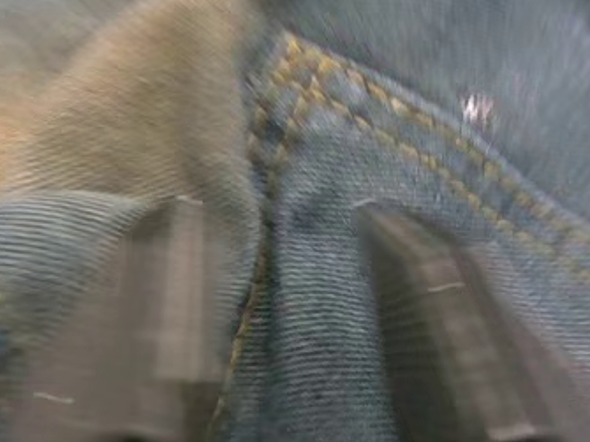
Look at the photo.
<question>By how much does the camera's distance to the point at (252,377) exceed its distance to the point at (22,405)? (in inches)</question>
<answer>1.5 in</answer>
<question>Could you estimate how far the point at (529,58) is from the camera? (in inches)</question>
<answer>5.1 in</answer>
<question>Looking at this photo, is the point at (363,27) farther from the camera than the point at (354,375)? True or false?</question>
<answer>True</answer>
<question>Tell me the distance between the camera and the point at (300,287). (in inches)</question>
<answer>4.1 in</answer>
<question>how far away is the point at (252,377) from the point at (363,27)
(in inches)</question>
<answer>2.5 in</answer>
